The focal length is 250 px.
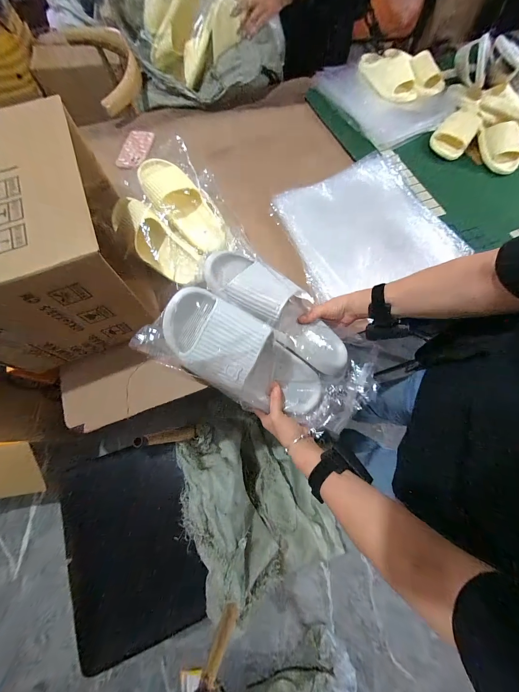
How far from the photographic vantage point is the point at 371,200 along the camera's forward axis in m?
0.639

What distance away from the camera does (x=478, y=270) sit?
307 millimetres

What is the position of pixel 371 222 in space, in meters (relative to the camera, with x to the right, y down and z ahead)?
(0.279, -0.306, 0.621)

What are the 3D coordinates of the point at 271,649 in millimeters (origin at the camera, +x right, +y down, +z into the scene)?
(40, 1050, 865)

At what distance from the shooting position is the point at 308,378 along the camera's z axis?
423 mm

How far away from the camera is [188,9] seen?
823 millimetres

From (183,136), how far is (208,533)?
1.226 m

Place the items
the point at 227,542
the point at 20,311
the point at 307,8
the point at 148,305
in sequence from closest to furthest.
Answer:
the point at 20,311 → the point at 148,305 → the point at 227,542 → the point at 307,8

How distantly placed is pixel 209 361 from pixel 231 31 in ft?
3.656

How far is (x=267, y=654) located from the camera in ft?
2.809

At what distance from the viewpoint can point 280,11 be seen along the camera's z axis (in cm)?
81.2

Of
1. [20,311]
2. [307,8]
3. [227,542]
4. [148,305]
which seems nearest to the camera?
[20,311]

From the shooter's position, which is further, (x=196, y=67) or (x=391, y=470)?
(x=196, y=67)

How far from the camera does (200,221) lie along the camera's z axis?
0.607m

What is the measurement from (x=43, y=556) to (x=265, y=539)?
0.989 meters

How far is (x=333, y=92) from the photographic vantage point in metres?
0.841

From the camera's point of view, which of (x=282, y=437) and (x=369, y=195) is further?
(x=369, y=195)

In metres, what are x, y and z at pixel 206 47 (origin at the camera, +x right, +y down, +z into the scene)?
(-0.174, -0.988, 0.827)

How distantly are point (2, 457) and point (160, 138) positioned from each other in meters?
1.232

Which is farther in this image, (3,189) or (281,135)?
(281,135)

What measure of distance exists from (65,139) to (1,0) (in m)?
2.290

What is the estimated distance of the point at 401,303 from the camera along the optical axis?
382 mm

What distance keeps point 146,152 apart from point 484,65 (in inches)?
44.03
